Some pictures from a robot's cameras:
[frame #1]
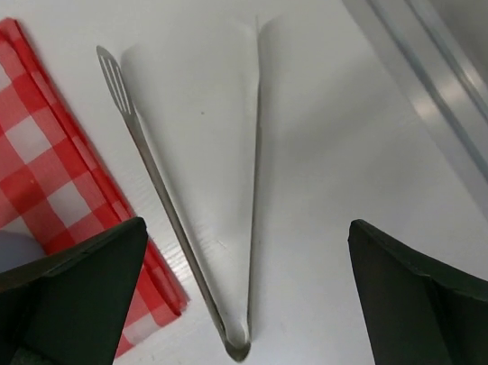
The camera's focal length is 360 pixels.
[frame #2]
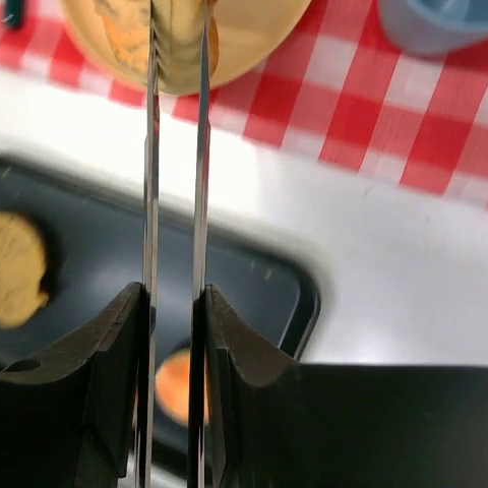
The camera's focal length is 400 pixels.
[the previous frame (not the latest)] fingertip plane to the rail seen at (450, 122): 159 mm
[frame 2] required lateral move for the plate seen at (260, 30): right
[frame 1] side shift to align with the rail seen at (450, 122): right: 172 mm
